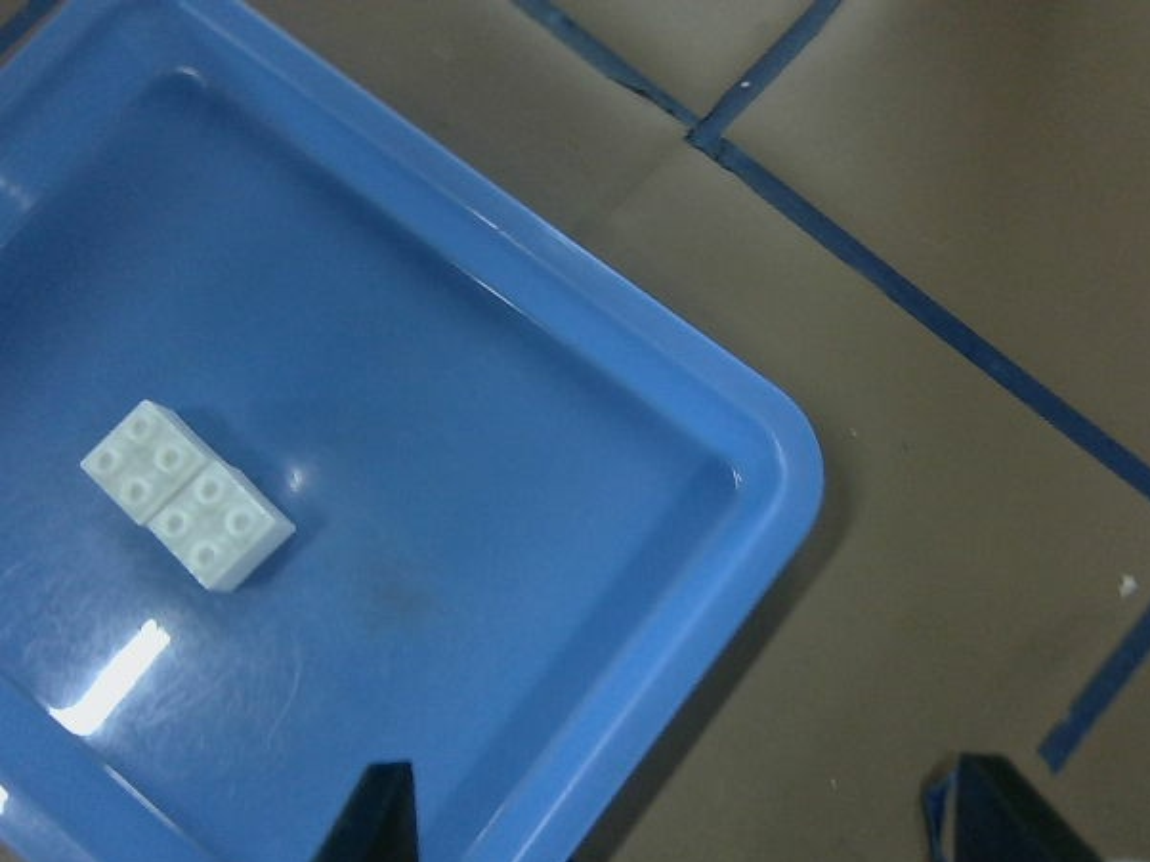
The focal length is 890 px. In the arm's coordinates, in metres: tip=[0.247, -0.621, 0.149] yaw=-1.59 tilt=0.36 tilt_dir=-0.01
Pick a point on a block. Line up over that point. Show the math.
Block: at (218, 524)
Where the gripper would land: (659, 740)
Gap right in the image: about -0.146 m
Gap up in the image: about 0.073 m
Image right, in the arm's axes = (cos(yaw), sin(yaw)) = (cos(-1.59), sin(-1.59)) = (-0.019, -1.000)
Image up, in the arm's axes = (-sin(yaw), cos(yaw)) = (1.000, -0.019)
Move = gap right * image right + gap up * image up = -0.146 * (-0.019, -1.000) + 0.073 * (1.000, -0.019) = (0.076, 0.145) m
New position = tip + move = (0.247, -0.621) + (0.076, 0.145) = (0.323, -0.476) m
Distance to move = sqrt(0.076^2 + 0.145^2) = 0.164 m
Lined up to begin with (within 0.02 m)? 0.164 >= 0.02, so no
